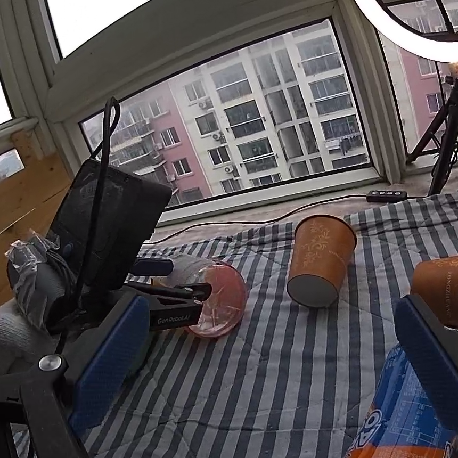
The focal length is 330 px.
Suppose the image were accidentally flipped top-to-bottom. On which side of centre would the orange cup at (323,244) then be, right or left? right
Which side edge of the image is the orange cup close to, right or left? right
